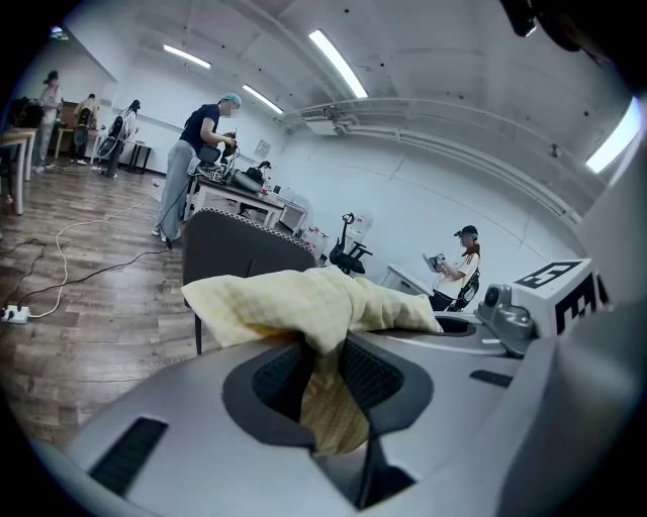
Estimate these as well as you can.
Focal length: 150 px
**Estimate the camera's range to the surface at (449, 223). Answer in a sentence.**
Along the camera's viewing axis, the surface at (449, 223) is 197.4 cm out.

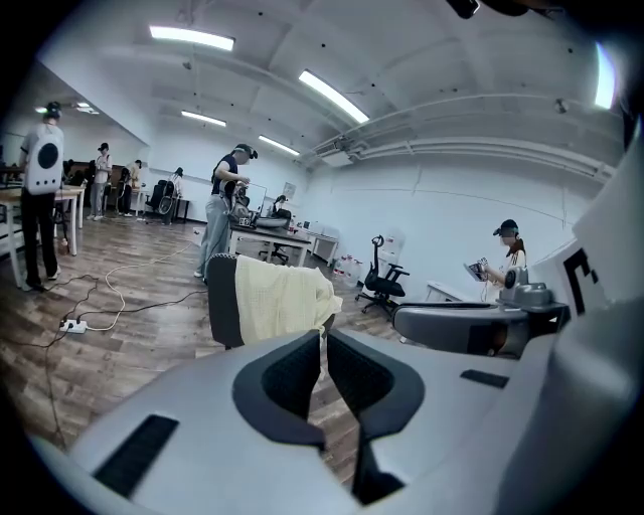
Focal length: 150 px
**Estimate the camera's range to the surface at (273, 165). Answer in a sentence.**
Along the camera's viewing axis, the surface at (273, 165) is 462.8 cm out.

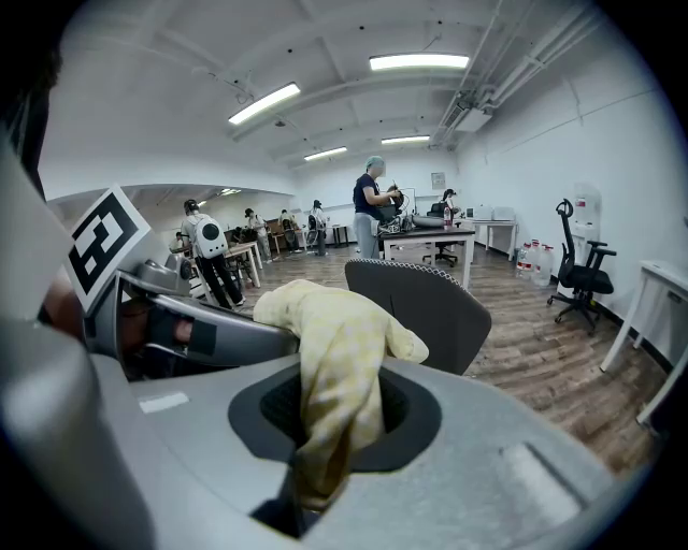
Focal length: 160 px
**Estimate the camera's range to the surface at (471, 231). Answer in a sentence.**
Along the camera's viewing axis, the surface at (471, 231) is 109.0 cm out.

